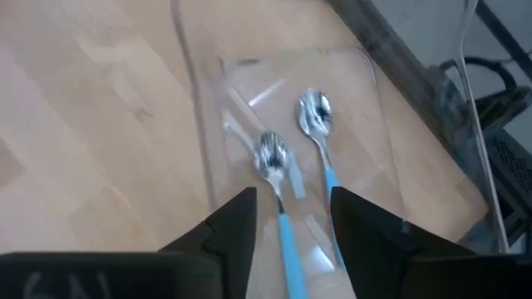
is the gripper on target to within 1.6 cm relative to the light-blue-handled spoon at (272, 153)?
No
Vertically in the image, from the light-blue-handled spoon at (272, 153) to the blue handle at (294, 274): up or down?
down
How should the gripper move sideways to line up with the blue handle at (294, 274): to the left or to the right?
right
